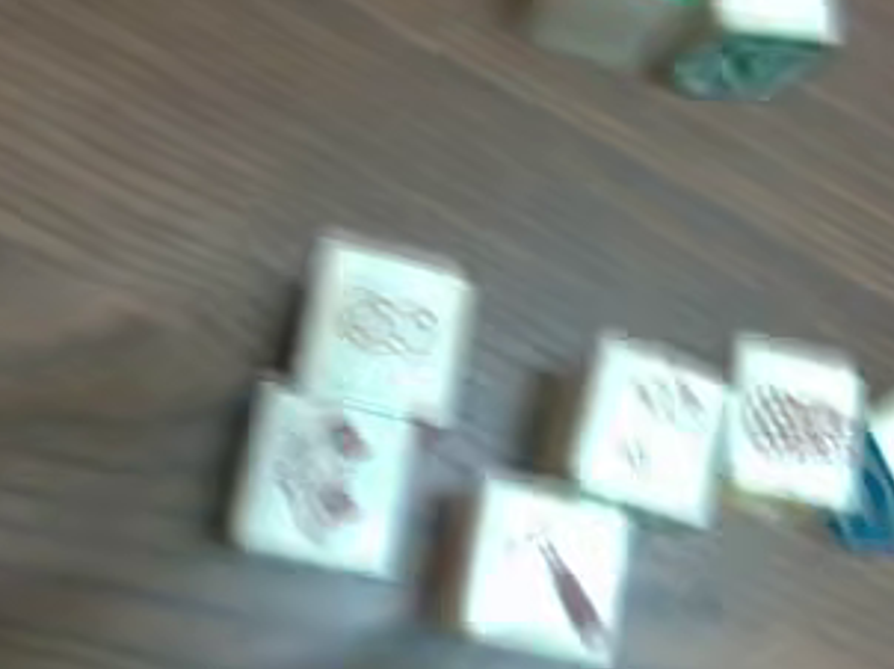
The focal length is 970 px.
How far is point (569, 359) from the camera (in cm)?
22.7
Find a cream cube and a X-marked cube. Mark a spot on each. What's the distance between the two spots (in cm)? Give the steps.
Cream cube: at (315, 516), depth: about 17.8 cm
X-marked cube: at (637, 442), depth: about 19.5 cm
Difference in the image plane: about 6.5 cm
Depth difference = 19.5 - 17.8 = 1.7 cm
Straight-line distance = sqrt(difference in the image plane^2 + depth difference^2) = sqrt(6.5^2 + 1.7^2) = 6.7 cm
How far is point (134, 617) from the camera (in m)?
0.20
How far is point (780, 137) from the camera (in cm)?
25.0
